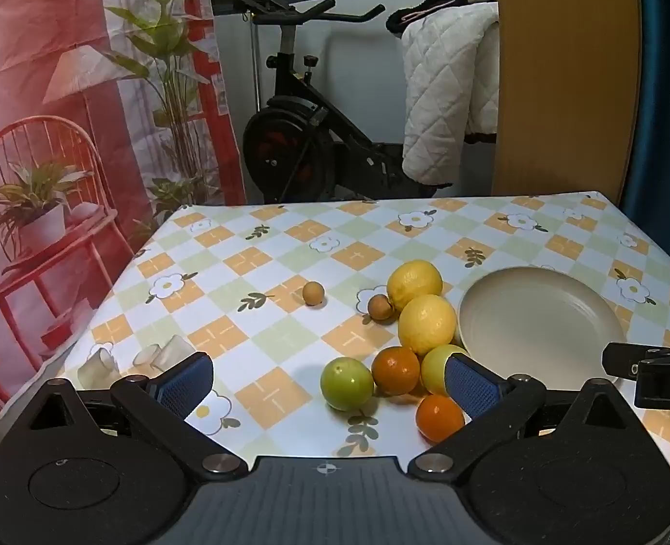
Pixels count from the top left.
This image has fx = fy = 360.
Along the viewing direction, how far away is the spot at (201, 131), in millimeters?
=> 1048 millimeters
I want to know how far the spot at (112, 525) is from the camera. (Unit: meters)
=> 0.037 meters
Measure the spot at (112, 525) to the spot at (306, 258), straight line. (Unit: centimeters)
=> 47.1 centimeters
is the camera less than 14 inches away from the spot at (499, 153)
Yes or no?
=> No
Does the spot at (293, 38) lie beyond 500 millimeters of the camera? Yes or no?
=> Yes
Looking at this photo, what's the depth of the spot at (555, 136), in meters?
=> 0.623 meters
